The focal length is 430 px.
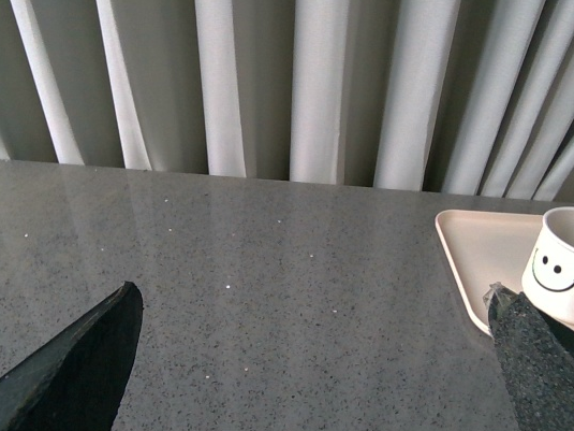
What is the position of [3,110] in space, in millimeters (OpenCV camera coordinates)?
(-459, -170, 670)

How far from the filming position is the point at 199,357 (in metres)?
0.382

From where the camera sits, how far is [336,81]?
1.842ft

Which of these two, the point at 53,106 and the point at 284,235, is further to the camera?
the point at 53,106

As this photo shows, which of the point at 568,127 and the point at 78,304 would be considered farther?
the point at 568,127

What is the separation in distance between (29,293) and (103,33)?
0.337 m

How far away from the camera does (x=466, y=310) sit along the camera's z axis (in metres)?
0.445

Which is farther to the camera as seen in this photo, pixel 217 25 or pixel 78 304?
pixel 217 25

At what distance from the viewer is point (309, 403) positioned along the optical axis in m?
0.350

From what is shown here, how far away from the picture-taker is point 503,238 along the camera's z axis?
557 millimetres

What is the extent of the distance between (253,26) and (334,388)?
1.436 ft

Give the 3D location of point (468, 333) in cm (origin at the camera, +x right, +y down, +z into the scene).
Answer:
(17.5, 11.4, 41.9)

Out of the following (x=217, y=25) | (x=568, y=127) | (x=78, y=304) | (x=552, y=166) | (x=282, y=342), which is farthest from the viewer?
(x=552, y=166)

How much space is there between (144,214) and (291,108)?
0.255 meters

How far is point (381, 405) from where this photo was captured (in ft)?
1.153

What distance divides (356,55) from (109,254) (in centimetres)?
40.1

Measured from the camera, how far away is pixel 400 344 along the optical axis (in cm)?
40.5

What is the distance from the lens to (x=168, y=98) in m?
0.630

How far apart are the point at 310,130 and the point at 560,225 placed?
1.074 feet

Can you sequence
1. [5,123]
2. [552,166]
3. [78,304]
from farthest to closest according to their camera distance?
[5,123], [552,166], [78,304]

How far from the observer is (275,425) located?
333mm

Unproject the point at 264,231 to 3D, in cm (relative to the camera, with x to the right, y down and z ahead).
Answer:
(-2.9, 2.1, 55.2)

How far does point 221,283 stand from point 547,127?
18.58 inches
